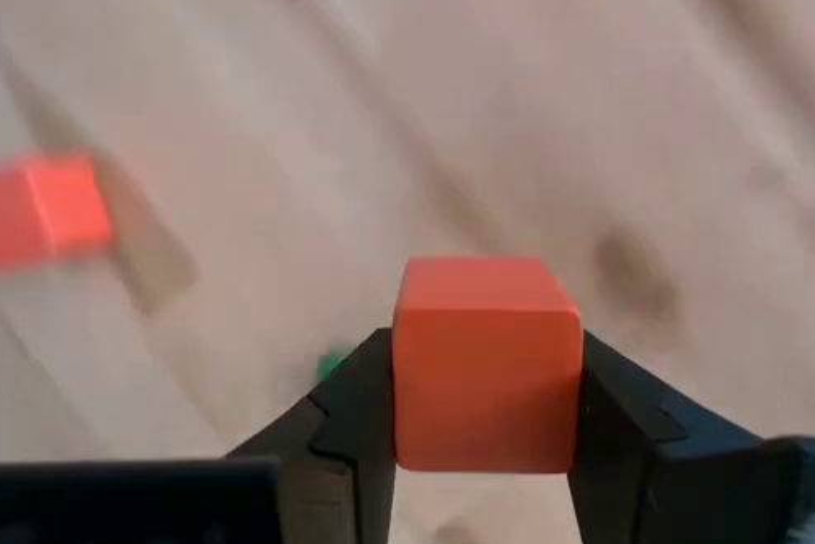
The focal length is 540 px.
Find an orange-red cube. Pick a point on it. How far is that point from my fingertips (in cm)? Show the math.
Where the fingertips would meet: pixel (469, 350), depth ~ 10.9 cm
Orange-red cube: pixel (487, 319), depth ~ 8.5 cm
Forward = object depth - fingertip depth = 8.5 - 10.9 = -2.4 cm
Right of the fingertips ~ 0.1 cm
Down from the fingertips ~ -0.9 cm
Distance = sqrt(forward**2 + right**2 + down**2) = sqrt((-2.4)**2 + 0.1**2 + (-0.9)**2) = 2.6 cm
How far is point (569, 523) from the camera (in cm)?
18.6
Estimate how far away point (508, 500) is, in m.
0.188
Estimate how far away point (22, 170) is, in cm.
16.9
